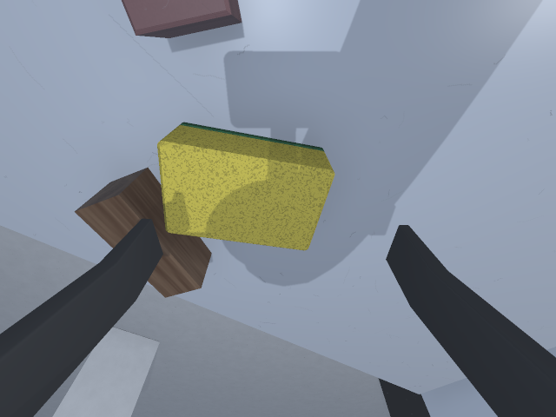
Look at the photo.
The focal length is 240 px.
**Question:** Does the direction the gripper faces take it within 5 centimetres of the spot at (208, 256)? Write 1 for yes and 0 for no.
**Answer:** 0

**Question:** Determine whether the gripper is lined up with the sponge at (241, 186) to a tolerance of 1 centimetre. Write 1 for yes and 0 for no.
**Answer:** 0

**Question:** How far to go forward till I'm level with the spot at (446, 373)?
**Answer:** 9 centimetres

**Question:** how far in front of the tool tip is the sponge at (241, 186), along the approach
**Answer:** 4 centimetres

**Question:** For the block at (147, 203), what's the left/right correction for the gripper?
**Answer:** Left 9 centimetres

